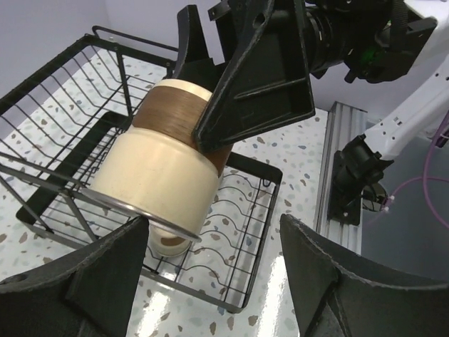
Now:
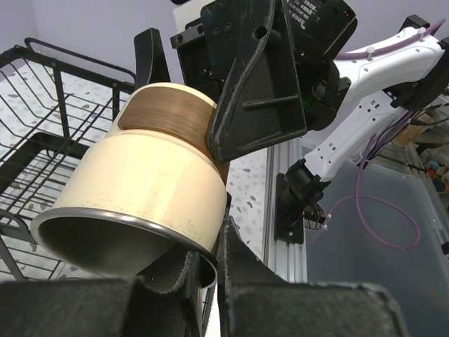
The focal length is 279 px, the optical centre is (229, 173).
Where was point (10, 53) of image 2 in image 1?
[81, 41]
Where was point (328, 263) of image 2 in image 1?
[387, 247]
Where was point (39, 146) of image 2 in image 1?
[108, 125]
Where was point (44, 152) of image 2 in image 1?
[113, 129]
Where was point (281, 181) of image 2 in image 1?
[339, 158]
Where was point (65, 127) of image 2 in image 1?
[129, 107]
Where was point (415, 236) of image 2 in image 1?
out of view
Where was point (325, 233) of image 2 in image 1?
[386, 216]
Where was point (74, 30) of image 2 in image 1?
[137, 14]
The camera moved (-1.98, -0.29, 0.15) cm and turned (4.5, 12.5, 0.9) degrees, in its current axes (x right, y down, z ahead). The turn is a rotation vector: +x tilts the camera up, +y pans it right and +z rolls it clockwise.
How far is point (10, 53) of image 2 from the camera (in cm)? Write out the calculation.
In image 1: (81, 41)
Lens distortion: small
With the camera's turn undone = (81, 41) rotated by (-4.5, -12.5, -0.9) degrees = (-3, 52)
Parallax in x = -3 − 10 = -13 px
Pixels from centre = -3 − 229 = -232 px
Depth = (focal length × move right − pixels from centre × move ahead) / parallax = (279 × (-1.98) − (-232) × 0.15) / (-13) = (-552.42 − (-34.8)) / (-13) = -517.62 / (-13) = 39.8 cm
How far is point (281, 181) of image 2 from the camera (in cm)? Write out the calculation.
In image 1: (339, 158)
Lens distortion: small
With the camera's turn undone = (339, 158) rotated by (-4.5, -12.5, -0.9) degrees = (273, 179)
Parallax in x = 273 − 281 = -8 px, too small to triangulate
Estimated depth ≈ 72.2 cm
